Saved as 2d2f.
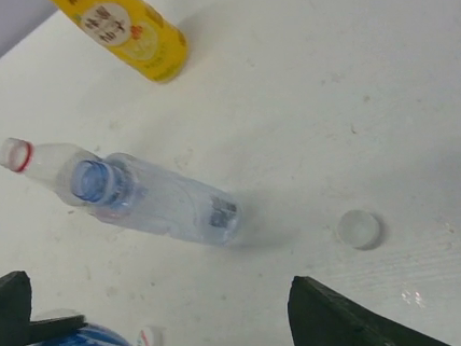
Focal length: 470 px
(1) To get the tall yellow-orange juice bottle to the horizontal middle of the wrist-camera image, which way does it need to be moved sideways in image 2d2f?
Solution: Right
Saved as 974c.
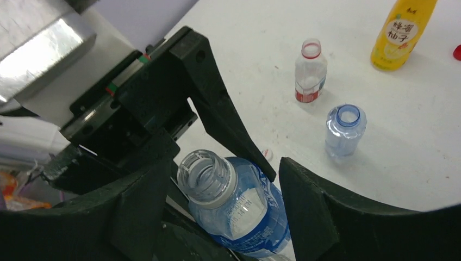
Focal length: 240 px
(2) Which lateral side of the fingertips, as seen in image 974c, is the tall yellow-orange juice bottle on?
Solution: Right
